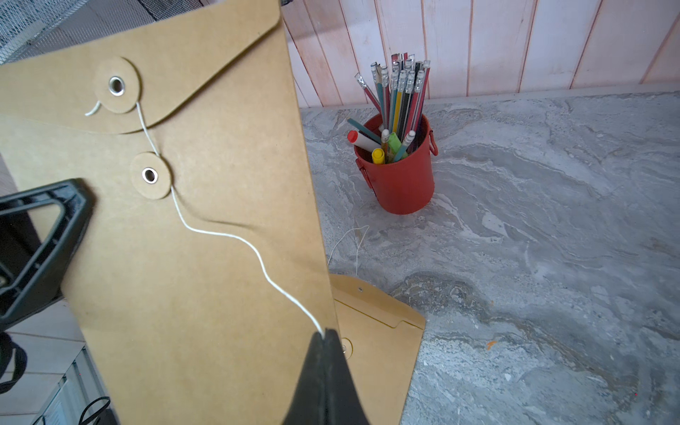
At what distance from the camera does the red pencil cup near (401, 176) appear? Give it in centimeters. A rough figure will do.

31 cm

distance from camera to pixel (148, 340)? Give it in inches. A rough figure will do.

6 in

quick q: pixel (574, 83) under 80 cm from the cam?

yes

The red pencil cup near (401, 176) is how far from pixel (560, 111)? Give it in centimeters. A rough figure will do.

26 cm

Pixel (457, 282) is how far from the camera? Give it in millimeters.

301 mm

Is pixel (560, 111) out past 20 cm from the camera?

yes

